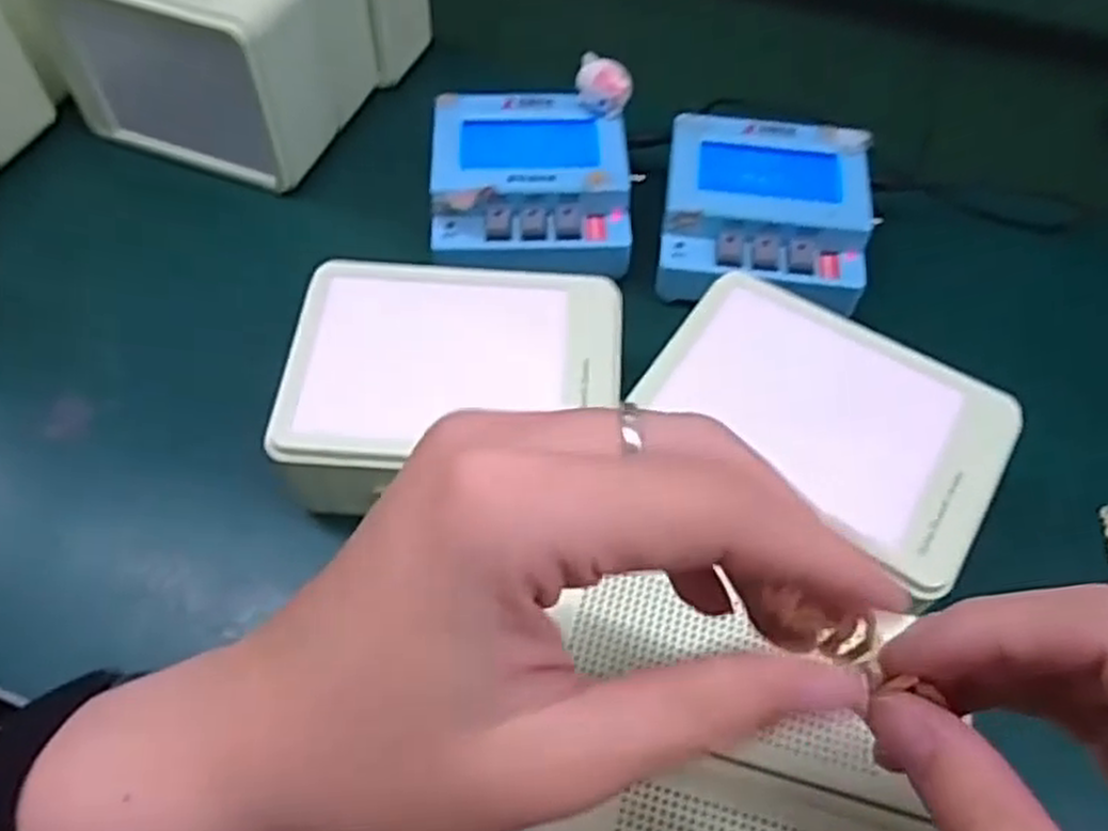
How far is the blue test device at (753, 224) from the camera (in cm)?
43.9
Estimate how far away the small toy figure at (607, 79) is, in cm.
44.6
